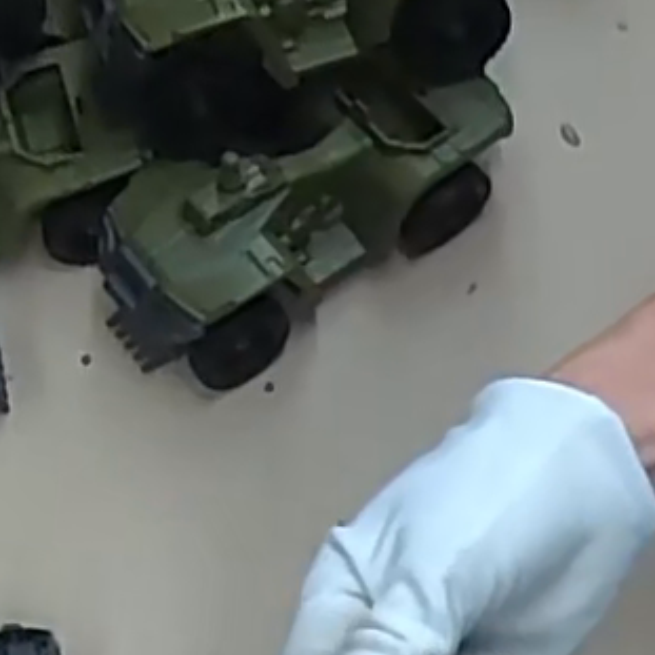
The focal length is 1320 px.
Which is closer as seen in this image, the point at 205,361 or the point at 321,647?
the point at 321,647

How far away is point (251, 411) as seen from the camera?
0.567m

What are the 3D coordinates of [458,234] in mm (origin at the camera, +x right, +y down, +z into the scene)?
(59, -42, 596)

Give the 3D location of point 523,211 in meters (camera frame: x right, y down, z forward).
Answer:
(0.090, -0.053, 0.609)

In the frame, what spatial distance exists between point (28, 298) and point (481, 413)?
27.9 centimetres

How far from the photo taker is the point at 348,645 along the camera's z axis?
1.100 ft

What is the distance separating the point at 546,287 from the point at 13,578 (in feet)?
0.851

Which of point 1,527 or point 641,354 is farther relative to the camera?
point 1,527

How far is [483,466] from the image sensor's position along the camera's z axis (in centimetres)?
35.4

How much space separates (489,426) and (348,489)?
19.4 centimetres

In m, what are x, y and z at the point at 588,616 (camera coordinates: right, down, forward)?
(0.070, 0.078, 0.366)

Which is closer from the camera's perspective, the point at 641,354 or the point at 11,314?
the point at 641,354

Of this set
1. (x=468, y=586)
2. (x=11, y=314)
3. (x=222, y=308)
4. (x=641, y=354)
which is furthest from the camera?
(x=11, y=314)

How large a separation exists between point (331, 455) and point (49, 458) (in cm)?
11.8

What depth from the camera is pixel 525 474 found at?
350 mm

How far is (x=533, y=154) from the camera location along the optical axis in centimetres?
62.4

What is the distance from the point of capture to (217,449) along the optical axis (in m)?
0.559

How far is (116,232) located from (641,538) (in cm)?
25.8

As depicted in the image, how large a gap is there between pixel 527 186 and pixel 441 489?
0.292 meters

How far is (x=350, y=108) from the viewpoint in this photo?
1.813 feet

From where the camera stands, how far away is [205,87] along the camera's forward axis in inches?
20.76

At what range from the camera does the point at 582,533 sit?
359 mm

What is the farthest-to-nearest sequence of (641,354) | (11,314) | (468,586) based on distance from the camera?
(11,314) → (641,354) → (468,586)
